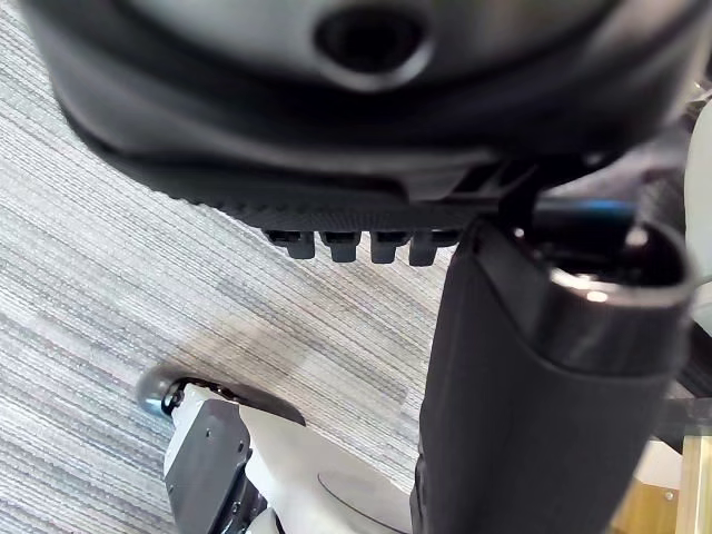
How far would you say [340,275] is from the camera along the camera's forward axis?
46.0cm

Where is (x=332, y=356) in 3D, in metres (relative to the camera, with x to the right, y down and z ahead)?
(-0.050, 0.093, 0.435)

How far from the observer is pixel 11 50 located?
0.368 meters

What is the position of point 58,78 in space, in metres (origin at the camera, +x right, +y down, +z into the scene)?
(-0.037, -0.025, 0.039)

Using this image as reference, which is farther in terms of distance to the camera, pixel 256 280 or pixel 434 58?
pixel 256 280

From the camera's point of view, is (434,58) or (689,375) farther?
(689,375)

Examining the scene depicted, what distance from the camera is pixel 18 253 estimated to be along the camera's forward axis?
349 millimetres

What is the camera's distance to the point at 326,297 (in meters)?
0.447

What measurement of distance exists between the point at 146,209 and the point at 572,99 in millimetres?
462

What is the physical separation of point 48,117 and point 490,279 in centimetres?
53.9

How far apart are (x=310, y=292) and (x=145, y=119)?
15.91 inches

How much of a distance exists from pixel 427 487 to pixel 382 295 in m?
0.413

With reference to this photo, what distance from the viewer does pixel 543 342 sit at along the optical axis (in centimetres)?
4.0

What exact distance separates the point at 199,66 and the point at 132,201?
445mm

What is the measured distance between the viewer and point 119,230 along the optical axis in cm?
38.2

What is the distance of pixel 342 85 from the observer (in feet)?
0.126

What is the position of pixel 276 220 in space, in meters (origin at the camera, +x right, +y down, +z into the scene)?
(-0.019, -0.013, 0.068)

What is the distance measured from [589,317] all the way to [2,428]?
510 mm

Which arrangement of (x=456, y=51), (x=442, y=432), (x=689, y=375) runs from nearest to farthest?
1. (x=456, y=51)
2. (x=442, y=432)
3. (x=689, y=375)

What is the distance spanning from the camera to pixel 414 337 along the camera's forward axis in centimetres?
48.1

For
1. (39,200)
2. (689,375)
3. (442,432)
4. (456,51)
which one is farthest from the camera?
(689,375)

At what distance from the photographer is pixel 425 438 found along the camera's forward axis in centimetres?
6.6
